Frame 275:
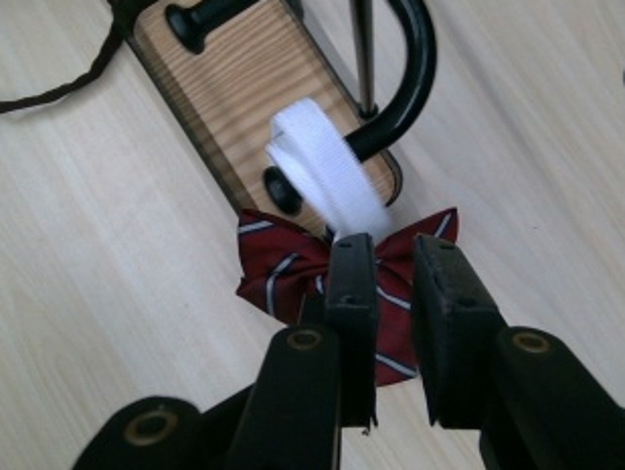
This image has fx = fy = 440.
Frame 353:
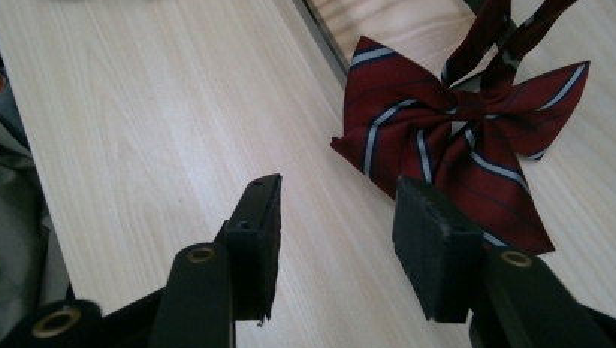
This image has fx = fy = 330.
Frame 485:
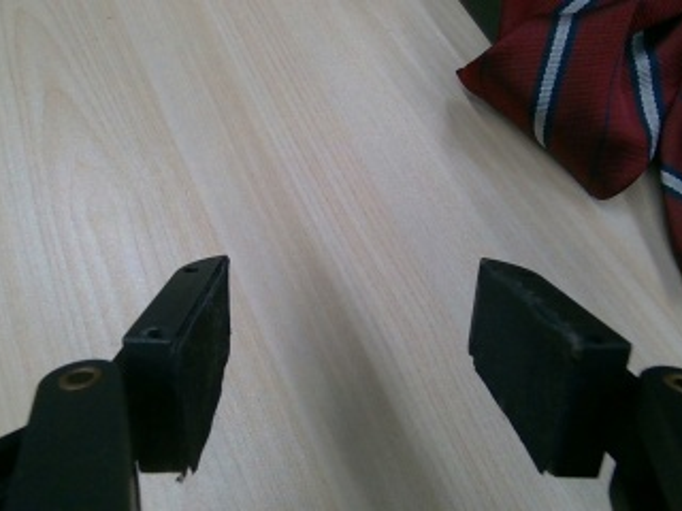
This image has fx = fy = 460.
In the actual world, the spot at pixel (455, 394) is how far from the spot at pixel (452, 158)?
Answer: roughly 8.1 centimetres
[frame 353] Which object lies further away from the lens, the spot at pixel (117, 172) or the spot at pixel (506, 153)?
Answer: That would be the spot at pixel (117, 172).
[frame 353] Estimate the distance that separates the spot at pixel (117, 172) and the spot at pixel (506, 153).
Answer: It's about 25.7 centimetres.
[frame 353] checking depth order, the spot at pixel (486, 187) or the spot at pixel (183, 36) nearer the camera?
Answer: That's the spot at pixel (486, 187).
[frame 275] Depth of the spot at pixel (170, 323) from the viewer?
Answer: Around 30.3 centimetres.
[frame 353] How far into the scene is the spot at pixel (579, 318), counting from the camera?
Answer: 5.1 centimetres or so.
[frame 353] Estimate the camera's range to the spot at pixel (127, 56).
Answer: I'd say 24.8 centimetres.
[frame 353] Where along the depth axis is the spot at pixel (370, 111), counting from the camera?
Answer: Looks like 18.2 centimetres.
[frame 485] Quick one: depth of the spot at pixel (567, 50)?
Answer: Roughly 14.1 centimetres.
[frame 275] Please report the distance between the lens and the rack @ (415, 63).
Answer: About 10.5 centimetres.
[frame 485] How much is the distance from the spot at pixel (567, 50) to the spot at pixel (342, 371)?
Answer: 11.9 centimetres or so.
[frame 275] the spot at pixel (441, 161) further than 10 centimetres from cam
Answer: Yes.
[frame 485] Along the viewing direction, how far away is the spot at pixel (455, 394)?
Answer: 14.8 centimetres, roughly.
